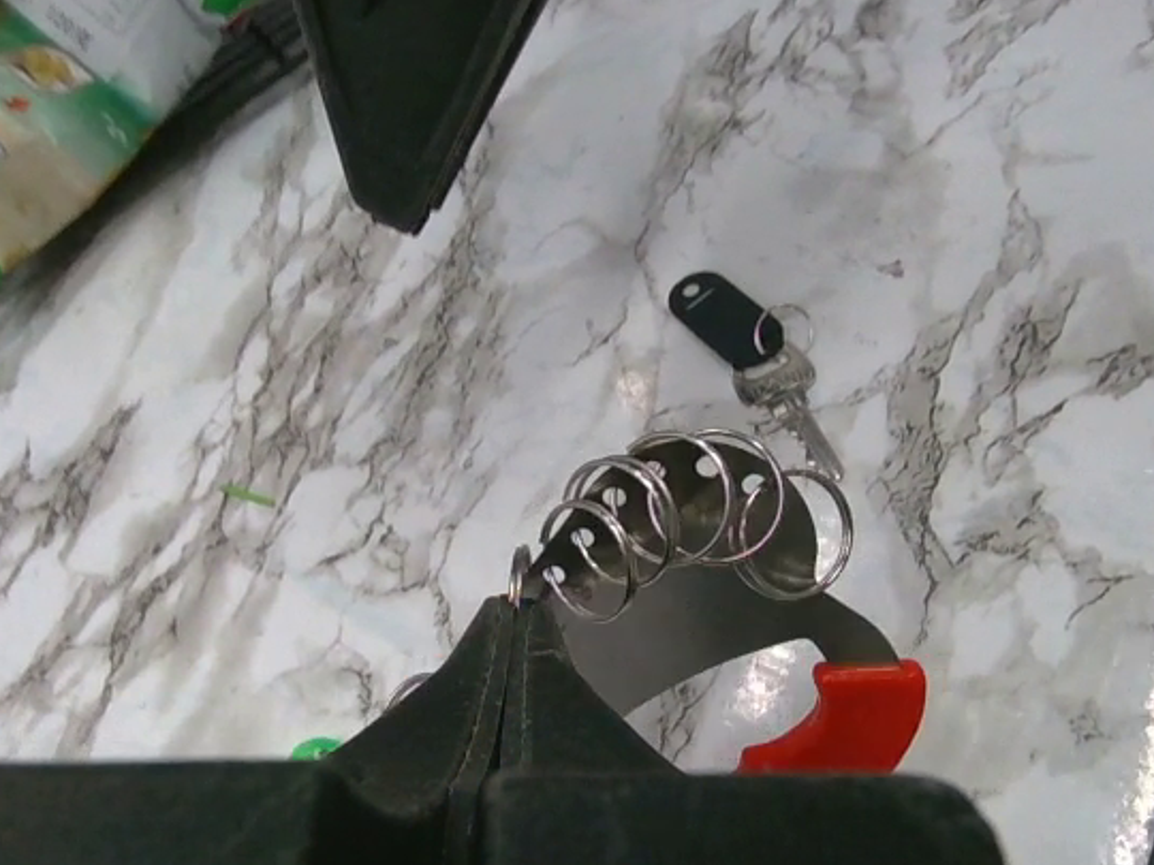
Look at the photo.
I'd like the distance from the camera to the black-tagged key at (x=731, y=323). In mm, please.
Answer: Depth: 278 mm.
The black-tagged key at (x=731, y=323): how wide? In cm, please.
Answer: Around 2.1 cm, I'd say.
